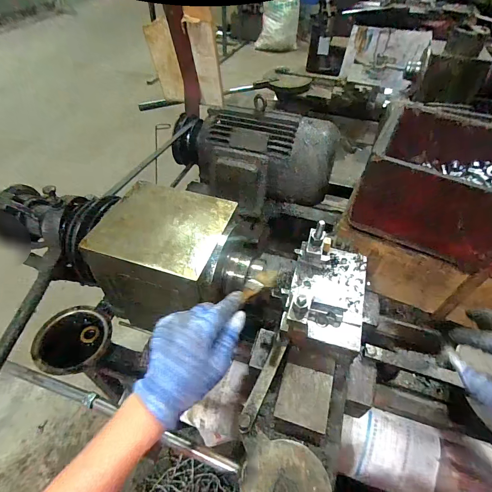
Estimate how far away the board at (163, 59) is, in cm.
83.8
